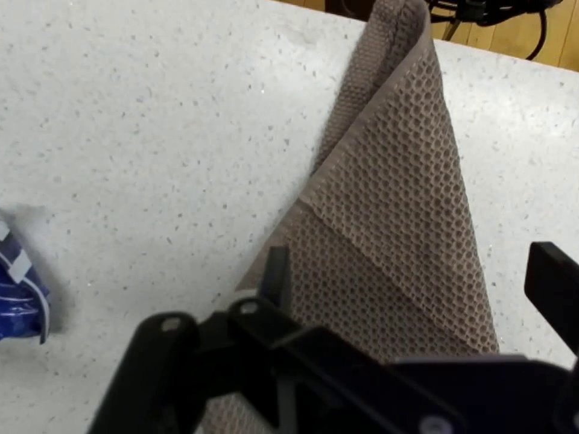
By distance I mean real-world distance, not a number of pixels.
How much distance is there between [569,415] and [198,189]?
22.0 cm

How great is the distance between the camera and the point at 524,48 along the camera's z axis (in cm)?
96.8

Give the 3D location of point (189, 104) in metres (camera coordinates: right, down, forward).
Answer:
(-0.056, -0.064, 0.254)

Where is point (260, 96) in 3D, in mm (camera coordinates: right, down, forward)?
(-16, -68, 250)

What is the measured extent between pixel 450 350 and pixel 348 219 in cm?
9.1

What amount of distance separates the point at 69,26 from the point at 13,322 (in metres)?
0.163

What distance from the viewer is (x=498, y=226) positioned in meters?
0.245

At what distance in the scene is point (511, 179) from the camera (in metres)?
0.242

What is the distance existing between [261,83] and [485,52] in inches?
5.00

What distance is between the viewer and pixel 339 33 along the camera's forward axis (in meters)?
0.243

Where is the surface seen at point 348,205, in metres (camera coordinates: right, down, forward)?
(0.033, -0.007, 0.242)

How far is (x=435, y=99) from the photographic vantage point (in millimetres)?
218

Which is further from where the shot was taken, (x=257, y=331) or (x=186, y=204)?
(x=186, y=204)

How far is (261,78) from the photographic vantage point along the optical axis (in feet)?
0.818

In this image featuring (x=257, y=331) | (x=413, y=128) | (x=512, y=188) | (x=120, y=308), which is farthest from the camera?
(x=120, y=308)

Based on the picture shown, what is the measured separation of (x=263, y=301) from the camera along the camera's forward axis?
0.116 meters

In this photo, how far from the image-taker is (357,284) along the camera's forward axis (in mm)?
248

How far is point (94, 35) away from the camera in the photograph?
10.06 inches

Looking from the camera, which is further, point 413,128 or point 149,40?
point 149,40

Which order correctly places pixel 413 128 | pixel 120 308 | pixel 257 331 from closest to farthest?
1. pixel 257 331
2. pixel 413 128
3. pixel 120 308

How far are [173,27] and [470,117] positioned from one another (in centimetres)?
17.4

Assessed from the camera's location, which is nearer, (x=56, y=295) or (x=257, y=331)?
(x=257, y=331)

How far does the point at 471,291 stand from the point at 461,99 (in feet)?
0.352
